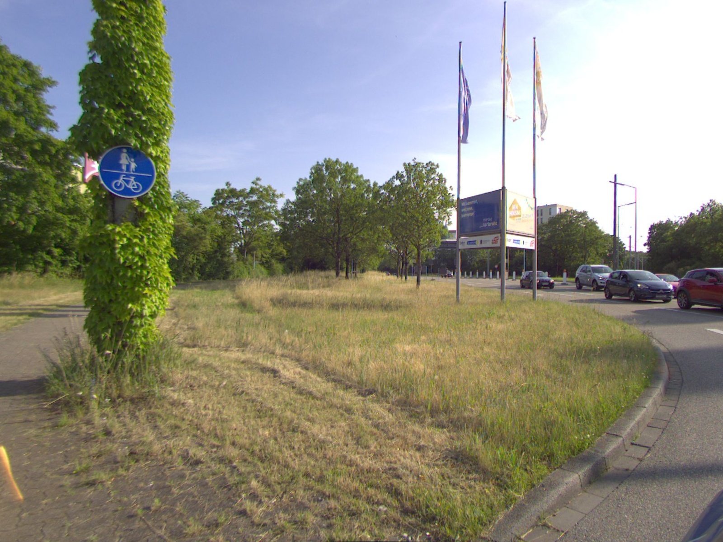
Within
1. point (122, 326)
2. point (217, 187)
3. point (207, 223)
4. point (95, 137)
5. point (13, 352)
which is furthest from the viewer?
point (217, 187)

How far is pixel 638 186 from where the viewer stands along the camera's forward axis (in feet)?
126

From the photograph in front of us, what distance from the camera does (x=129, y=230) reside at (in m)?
32.9

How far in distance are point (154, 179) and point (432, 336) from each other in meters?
5.42

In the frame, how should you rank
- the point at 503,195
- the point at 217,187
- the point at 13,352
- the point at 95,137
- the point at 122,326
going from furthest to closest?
the point at 217,187
the point at 503,195
the point at 122,326
the point at 13,352
the point at 95,137

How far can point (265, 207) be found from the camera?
58.0m

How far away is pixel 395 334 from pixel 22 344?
21.2 feet

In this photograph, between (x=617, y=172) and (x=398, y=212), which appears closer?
(x=398, y=212)

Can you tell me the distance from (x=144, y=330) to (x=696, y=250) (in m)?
80.2

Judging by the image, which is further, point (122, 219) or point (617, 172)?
point (617, 172)

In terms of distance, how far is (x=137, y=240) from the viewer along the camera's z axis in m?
31.6

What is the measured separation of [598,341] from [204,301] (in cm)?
1424

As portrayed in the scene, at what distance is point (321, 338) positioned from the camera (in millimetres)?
8009

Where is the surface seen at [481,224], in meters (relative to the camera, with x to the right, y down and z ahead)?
(4.84, -1.80, 17.88)

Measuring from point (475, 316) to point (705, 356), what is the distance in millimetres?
5572

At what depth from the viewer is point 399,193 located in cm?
3147

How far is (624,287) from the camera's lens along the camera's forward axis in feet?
69.9

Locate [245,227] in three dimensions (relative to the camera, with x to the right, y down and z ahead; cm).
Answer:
(-1343, -486, 5252)

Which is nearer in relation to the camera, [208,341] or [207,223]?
[208,341]

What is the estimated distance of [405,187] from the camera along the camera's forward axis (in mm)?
31272

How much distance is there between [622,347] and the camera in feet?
23.6

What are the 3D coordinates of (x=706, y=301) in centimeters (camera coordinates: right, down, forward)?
(1227, 104, 1553)

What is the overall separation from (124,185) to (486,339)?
615cm
